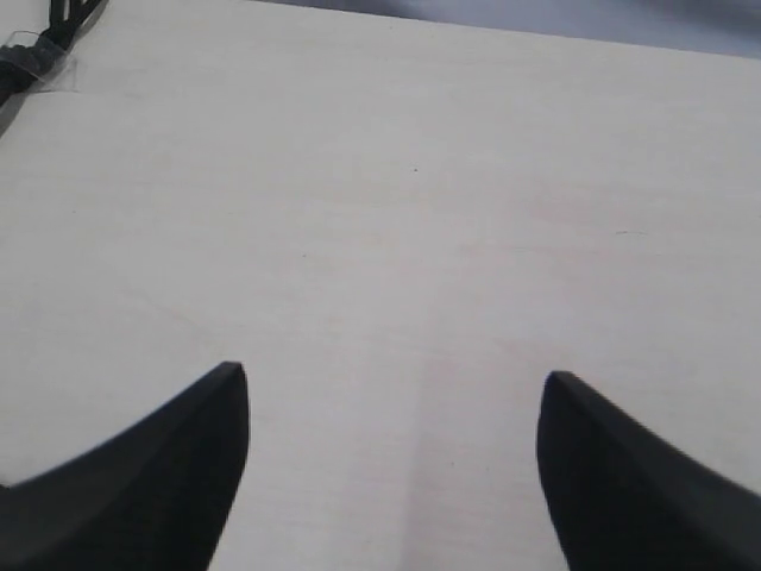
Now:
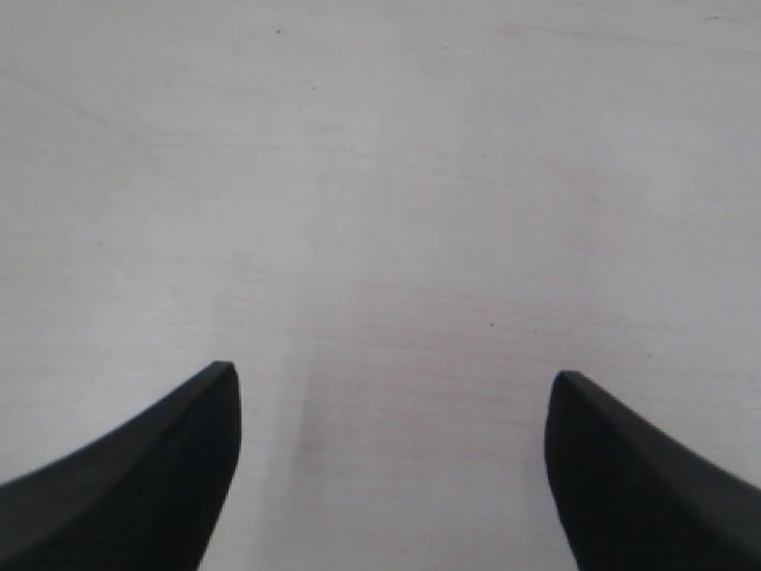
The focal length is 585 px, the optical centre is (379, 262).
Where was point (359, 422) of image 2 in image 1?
[346, 534]
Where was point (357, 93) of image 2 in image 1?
[354, 288]
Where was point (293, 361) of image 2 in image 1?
[298, 483]
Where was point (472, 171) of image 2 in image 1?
[437, 340]
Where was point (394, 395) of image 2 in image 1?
[373, 512]
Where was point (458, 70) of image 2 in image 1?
[427, 270]
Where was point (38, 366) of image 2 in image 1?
hidden
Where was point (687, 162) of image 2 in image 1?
[607, 331]
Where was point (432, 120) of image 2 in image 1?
[408, 305]
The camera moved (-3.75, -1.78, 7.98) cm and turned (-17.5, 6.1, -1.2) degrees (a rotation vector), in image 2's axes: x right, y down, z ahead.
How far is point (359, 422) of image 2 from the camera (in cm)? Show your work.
Same point in image 1: (346, 534)
Lens distortion: small
Without the rotation = (346, 534) rotated by (17.5, -6.1, 1.2) degrees = (285, 339)
Disparity in y = 339 − 422 = -83 px
Pixels from centre = 339 − 262 = 77 px
Depth = (focal length × move down − pixels from centre × move ahead) / disparity = (585 × (-1.78) − 77 × 7.98) / (-83) = (-1041.3 − 614.46) / (-83) = -1655.76 / (-83) = 19.9 cm
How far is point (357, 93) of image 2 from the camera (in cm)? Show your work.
Same point in image 1: (354, 288)
Lens distortion: small
Without the rotation = (354, 288) rotated by (17.5, -6.1, 1.2) degrees = (290, 104)
Disparity in x = 290 − 357 = -67 px
Pixels from centre = 290 − 379 = -89 px
Depth = (focal length × move right − pixels from centre × move ahead) / disparity = (585 × (-3.75) − (-89) × 7.98) / (-67) = (-2193.75 − (-710.22)) / (-67) = -1483.53 / (-67) = 22.1 cm
